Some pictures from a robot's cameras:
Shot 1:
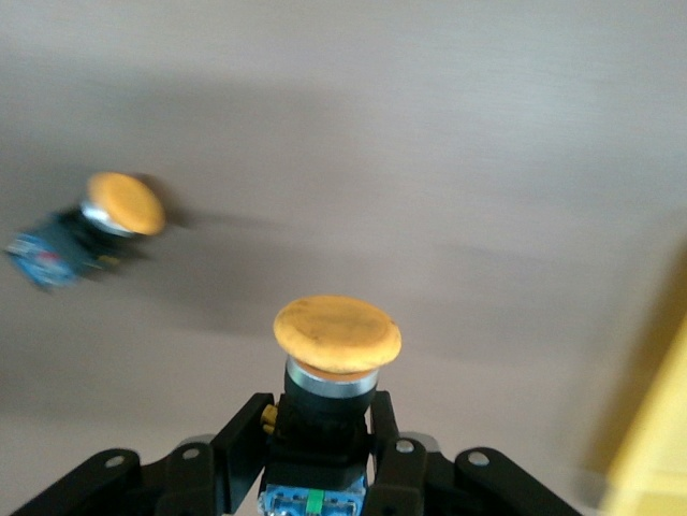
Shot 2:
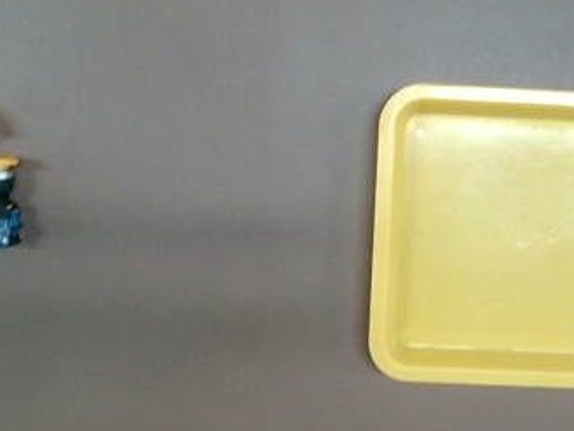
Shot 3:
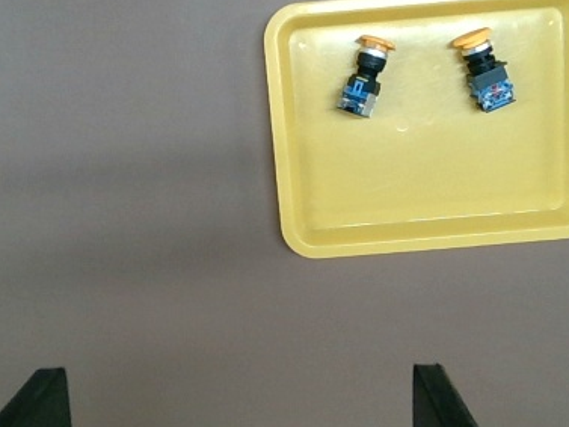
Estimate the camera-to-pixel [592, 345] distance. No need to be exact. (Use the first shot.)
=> 12 inches
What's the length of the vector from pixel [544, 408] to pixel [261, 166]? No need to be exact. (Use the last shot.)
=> 17 inches
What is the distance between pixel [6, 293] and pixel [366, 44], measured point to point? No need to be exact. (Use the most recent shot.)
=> 19 inches
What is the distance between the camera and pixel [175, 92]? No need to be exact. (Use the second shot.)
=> 24 inches
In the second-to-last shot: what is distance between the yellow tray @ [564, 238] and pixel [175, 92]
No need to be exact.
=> 15 inches
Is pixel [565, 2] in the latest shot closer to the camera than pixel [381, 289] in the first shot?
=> no
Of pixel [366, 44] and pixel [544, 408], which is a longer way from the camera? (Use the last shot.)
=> pixel [544, 408]
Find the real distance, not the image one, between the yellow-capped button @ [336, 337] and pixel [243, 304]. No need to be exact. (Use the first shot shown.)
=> 7 inches
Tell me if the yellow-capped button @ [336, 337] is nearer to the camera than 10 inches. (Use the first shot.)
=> yes
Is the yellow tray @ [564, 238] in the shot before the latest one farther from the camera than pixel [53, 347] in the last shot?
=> no
